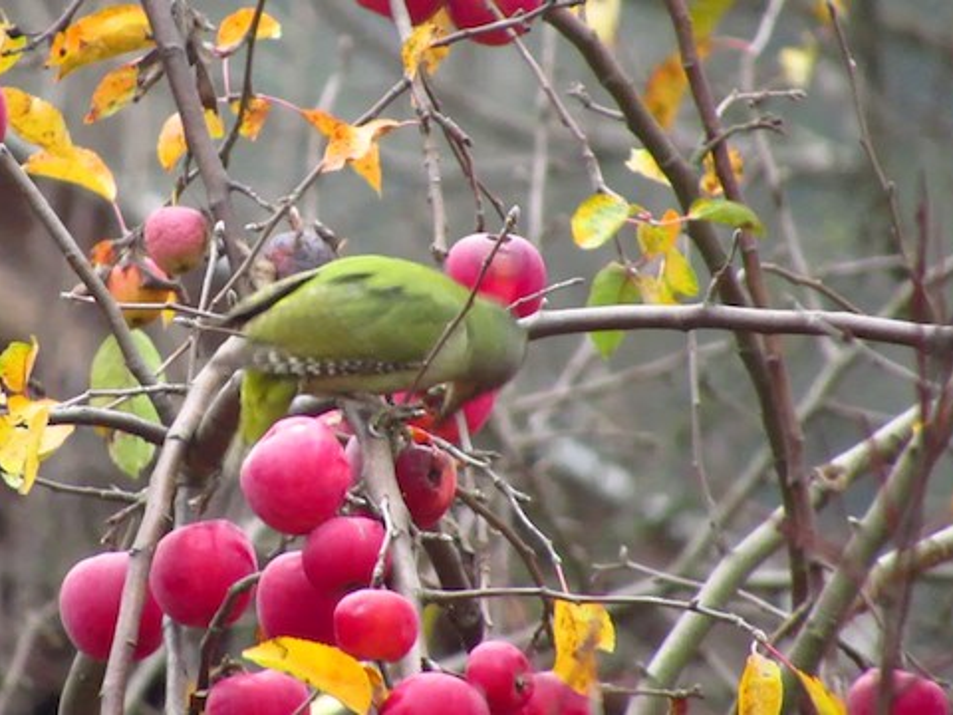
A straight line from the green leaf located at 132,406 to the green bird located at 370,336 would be 0.7 ft long.
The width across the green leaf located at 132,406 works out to 0.1 ft.
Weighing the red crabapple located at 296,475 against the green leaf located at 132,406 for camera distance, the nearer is the red crabapple.
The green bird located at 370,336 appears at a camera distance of 4.8 ft.
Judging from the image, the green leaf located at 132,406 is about 0.3 ft long.
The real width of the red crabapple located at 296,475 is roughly 0.2 ft.
